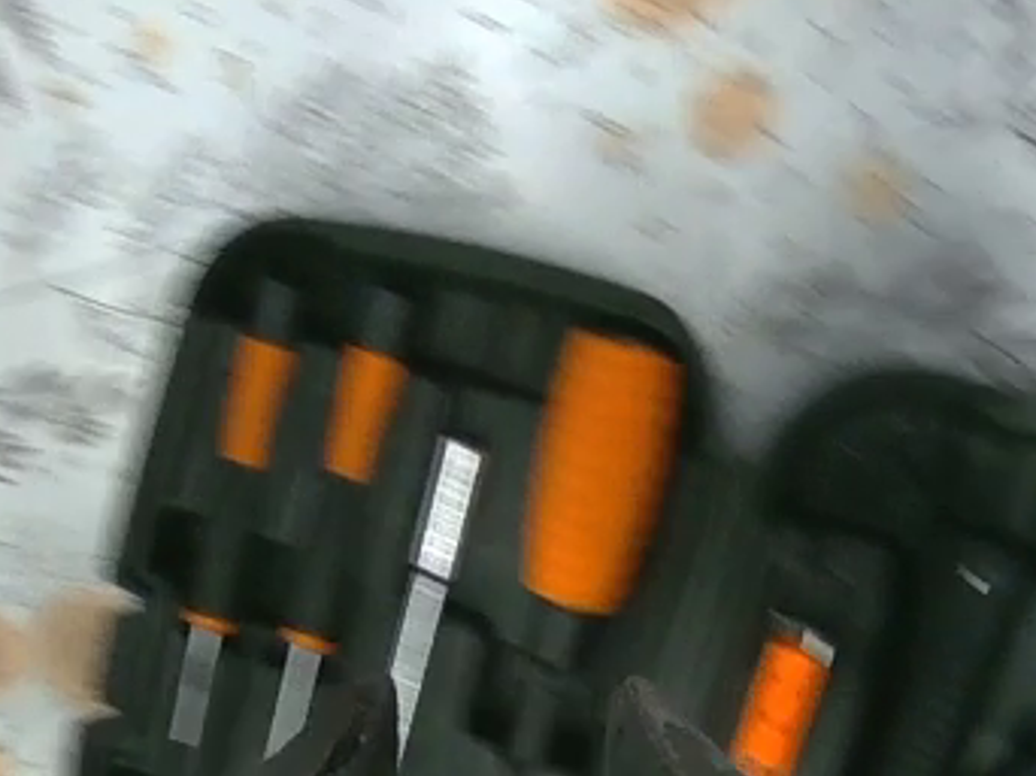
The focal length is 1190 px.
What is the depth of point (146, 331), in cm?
34.1
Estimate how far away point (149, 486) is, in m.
0.312
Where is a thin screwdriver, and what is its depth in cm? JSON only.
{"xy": [262, 362], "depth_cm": 30.1}
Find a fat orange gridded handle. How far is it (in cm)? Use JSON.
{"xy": [604, 453], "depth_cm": 26.7}
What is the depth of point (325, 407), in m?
0.298
